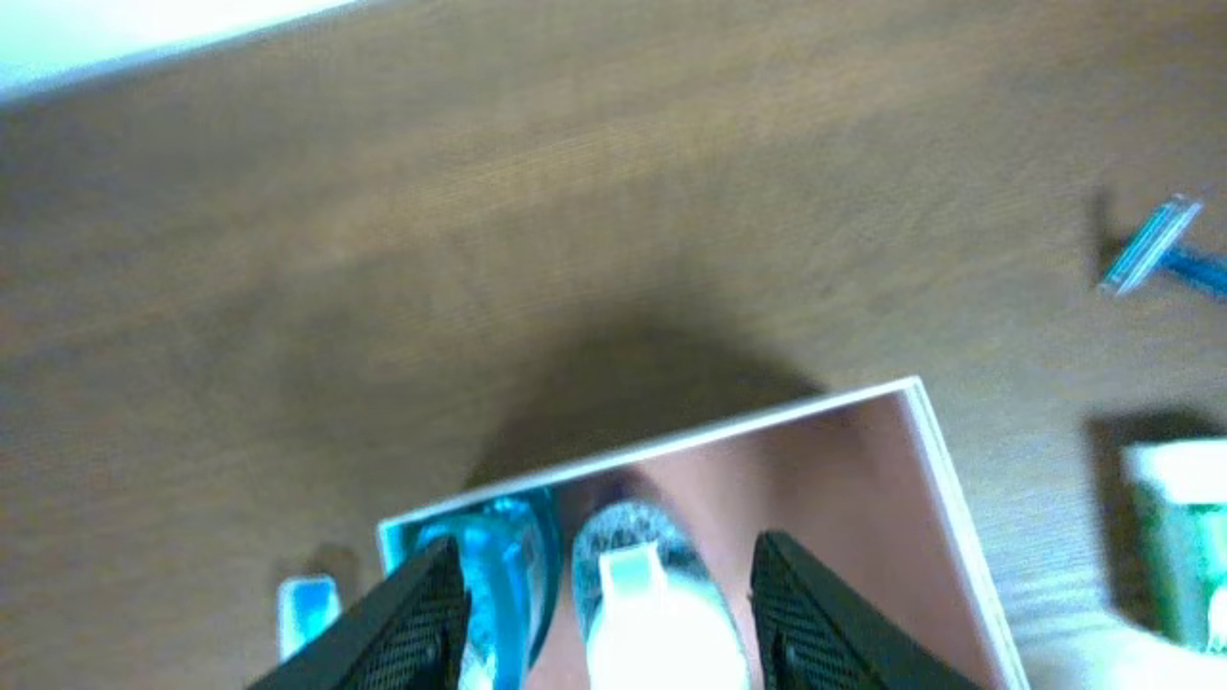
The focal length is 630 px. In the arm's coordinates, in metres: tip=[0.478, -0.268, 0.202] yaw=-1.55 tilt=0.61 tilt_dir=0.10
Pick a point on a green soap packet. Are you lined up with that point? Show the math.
Green soap packet: at (1178, 470)
Spot straight below the gripper: (636, 483)
Offset right in the picture ≈ 0.231 m
Offset up in the picture ≈ 0.009 m
Picture right, in the arm's axes = (cos(yaw), sin(yaw)) = (cos(-1.55), sin(-1.55)) = (0.021, -1.000)
Picture up, in the arm's axes = (-sin(yaw), cos(yaw)) = (1.000, 0.021)
Move = offset right · picture right + offset up · picture up = 0.231 · (0.021, -1.000) + 0.009 · (1.000, 0.021) = (0.014, -0.231) m
New position = tip + move = (0.478, -0.268) + (0.014, -0.231) = (0.492, -0.499) m
Distance to move = √(0.014² + (-0.231)²) = 0.231 m
Lined up (within 0.02 m)? 0.231 ≥ 0.02, so no
